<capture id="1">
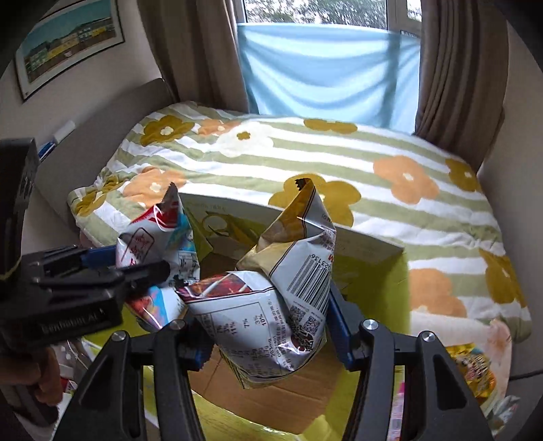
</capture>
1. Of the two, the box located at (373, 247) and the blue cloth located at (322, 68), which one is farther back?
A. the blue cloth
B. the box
A. the blue cloth
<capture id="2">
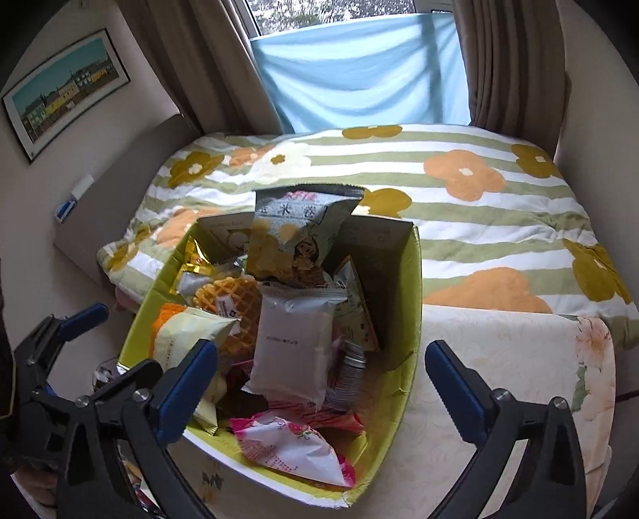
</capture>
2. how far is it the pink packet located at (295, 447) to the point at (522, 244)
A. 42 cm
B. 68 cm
B. 68 cm
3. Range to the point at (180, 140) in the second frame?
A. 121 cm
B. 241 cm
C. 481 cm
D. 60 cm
A. 121 cm
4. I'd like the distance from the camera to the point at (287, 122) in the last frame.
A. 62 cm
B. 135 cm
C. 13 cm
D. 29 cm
B. 135 cm
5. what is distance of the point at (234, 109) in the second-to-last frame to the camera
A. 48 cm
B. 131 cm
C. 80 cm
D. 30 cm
B. 131 cm
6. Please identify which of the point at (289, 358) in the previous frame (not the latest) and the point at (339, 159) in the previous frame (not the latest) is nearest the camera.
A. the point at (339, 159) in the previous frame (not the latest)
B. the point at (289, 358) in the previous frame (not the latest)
B. the point at (289, 358) in the previous frame (not the latest)
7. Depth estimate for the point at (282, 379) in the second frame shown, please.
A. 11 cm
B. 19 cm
B. 19 cm
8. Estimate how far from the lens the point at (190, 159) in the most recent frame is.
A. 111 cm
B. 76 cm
A. 111 cm
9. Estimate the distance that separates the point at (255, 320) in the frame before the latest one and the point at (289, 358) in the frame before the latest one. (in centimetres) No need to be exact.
3 cm.
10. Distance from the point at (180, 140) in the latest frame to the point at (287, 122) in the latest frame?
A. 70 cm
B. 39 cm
A. 70 cm
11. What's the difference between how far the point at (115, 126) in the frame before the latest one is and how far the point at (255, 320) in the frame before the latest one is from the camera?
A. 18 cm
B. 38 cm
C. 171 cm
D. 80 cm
D. 80 cm
